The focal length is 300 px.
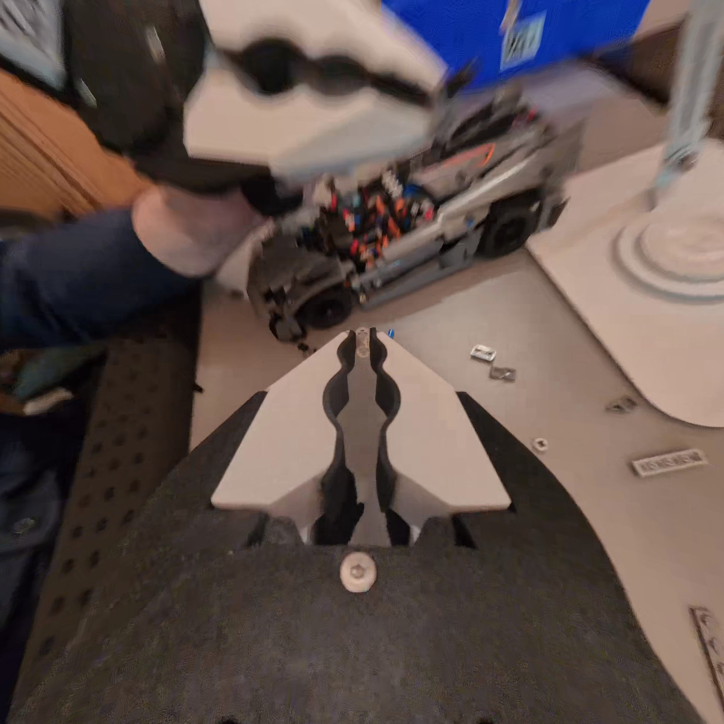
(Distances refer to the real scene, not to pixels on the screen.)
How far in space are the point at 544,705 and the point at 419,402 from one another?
0.201 feet

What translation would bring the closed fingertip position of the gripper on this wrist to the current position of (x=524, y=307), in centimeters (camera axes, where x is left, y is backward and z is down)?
(-12.5, -8.3, -2.7)

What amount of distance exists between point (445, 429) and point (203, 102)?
0.491 feet

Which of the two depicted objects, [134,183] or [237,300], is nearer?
[237,300]

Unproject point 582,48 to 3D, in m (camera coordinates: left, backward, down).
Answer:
(-0.264, -0.364, -0.375)

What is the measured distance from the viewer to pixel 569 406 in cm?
19.4

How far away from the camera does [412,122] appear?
3.99 inches

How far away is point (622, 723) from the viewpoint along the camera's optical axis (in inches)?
1.43

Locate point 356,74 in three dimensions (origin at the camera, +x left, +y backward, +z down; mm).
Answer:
(2, -105, -100)

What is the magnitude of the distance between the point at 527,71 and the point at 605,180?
0.23 metres

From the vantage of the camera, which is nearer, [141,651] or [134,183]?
[141,651]

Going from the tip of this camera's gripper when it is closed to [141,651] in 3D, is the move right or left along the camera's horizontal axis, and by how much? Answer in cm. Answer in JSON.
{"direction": "left", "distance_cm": 3.0}

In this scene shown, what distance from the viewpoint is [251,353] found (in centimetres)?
29.1

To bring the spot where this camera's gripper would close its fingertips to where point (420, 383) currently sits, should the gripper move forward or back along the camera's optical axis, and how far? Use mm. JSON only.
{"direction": "back", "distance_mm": 54}

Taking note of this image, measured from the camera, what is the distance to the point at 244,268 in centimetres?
35.6

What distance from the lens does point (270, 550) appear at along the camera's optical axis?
0.171 ft

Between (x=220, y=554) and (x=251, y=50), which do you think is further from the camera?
(x=251, y=50)

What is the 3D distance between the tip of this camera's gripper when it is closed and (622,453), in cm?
16.5

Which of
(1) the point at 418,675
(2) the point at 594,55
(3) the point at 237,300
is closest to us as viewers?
(1) the point at 418,675

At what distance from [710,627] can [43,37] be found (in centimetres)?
36.8

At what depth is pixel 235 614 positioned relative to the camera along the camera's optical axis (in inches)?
1.76

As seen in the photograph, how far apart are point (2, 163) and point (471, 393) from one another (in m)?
0.75

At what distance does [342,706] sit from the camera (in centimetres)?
3.7

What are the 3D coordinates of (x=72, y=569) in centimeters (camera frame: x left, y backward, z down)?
(20.3, -21.3, 14.6)

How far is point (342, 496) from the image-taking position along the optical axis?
206 millimetres

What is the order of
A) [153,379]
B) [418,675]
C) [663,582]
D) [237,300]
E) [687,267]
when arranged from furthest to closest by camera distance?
1. [237,300]
2. [153,379]
3. [687,267]
4. [663,582]
5. [418,675]

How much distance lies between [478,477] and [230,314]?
31.5 centimetres
